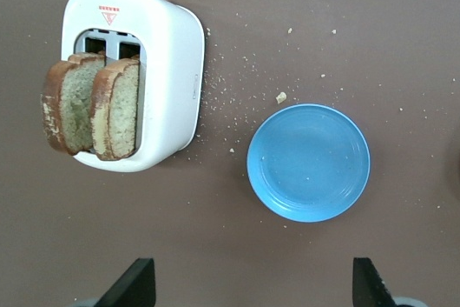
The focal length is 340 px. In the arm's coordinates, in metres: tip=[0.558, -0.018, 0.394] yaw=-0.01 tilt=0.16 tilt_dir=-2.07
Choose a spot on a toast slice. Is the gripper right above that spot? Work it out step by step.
Toast slice: pixel (68, 85)
Going straight down, the gripper lands at: (287, 120)
Offset right in the picture ≈ -0.215 m
Offset up in the picture ≈ 0.076 m
Picture right, in the arm's axes = (cos(yaw), sin(yaw)) = (cos(-0.01), sin(-0.01)) = (1.000, -0.010)
Picture up, in the arm's axes = (-sin(yaw), cos(yaw)) = (0.010, 1.000)
Move = offset right × picture right + offset up × picture up = -0.215 × (1.000, -0.010) + 0.076 × (0.010, 1.000) = (-0.214, 0.078) m
Target = tip + move = (0.558, -0.018) + (-0.214, 0.078) = (0.344, 0.060) m
Distance to move = √((-0.214)² + 0.078²) = 0.228 m
Lined up (within 0.02 m)? 0.228 ≥ 0.02, so no
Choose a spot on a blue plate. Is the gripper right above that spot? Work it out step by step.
Blue plate: pixel (309, 155)
Going straight down, the gripper lands at: (287, 120)
Offset right in the picture ≈ 0.035 m
Offset up in the picture ≈ -0.060 m
Picture right, in the arm's axes = (cos(yaw), sin(yaw)) = (cos(-0.01), sin(-0.01)) = (1.000, -0.010)
Picture up, in the arm's axes = (-sin(yaw), cos(yaw)) = (0.010, 1.000)
Move = offset right × picture right + offset up × picture up = 0.035 × (1.000, -0.010) + (-0.060) × (0.010, 1.000) = (0.034, -0.060) m
Target = tip + move = (0.558, -0.018) + (0.034, -0.060) = (0.592, -0.078) m
Distance to move = √(0.034² + (-0.060)²) = 0.069 m
Lined up (within 0.02 m)? 0.069 ≥ 0.02, so no
